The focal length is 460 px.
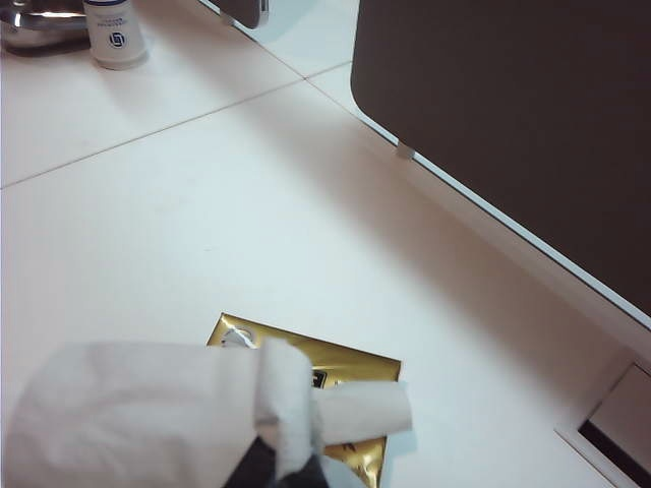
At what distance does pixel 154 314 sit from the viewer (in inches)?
15.31

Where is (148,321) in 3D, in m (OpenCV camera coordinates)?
(-0.152, 0.066, 0.384)

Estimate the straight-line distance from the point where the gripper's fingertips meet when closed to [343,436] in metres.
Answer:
0.179

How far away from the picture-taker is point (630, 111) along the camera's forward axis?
33.1 cm

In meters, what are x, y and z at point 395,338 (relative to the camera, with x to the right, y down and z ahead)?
(0.054, 0.081, 0.393)

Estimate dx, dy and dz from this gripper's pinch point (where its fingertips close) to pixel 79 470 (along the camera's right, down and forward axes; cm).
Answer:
(-6.5, 3.0, 4.0)

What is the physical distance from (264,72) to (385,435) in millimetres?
532

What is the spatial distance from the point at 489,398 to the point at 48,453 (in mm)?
313

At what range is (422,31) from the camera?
0.437m

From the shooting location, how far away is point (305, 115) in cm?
59.5

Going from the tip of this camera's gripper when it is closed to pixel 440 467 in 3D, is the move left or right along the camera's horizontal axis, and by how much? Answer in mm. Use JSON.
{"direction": "right", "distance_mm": 86}

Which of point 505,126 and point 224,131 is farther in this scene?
point 224,131

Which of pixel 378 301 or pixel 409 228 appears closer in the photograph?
pixel 378 301

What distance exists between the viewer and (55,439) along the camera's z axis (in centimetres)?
14.1

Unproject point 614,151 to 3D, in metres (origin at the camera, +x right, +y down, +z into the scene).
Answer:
(0.216, -0.069, 0.354)

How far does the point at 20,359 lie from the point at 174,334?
113 mm

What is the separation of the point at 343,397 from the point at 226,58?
0.563 meters

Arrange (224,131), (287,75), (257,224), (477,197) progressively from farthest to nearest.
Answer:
(287,75) → (224,131) → (477,197) → (257,224)

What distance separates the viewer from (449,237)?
18.70 inches

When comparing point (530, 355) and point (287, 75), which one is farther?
point (287, 75)

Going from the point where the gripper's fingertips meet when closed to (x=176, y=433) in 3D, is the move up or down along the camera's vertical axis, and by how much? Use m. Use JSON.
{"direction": "down", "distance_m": 0.021}

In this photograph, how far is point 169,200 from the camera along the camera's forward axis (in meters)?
0.477

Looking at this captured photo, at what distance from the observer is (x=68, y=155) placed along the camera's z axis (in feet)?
1.676

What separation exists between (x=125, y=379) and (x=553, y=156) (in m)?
0.373

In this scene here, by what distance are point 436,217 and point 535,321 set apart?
143mm

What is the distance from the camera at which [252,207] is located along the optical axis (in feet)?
1.576

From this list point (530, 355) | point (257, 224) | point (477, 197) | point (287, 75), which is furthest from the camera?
point (287, 75)
